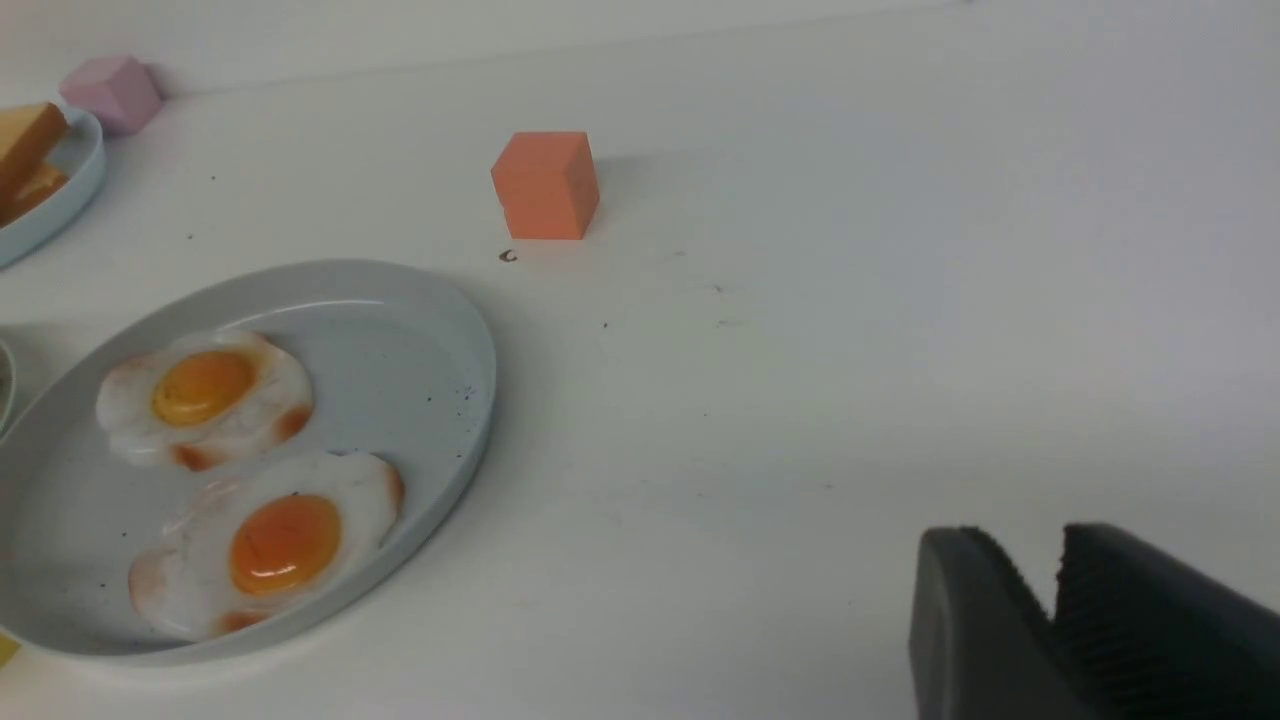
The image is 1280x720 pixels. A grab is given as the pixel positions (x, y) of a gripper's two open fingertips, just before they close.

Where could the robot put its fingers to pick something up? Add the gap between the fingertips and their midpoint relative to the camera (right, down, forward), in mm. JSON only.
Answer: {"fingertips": [[495, 203], [611, 203]], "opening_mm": 58, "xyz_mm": [-50, -81, 425]}

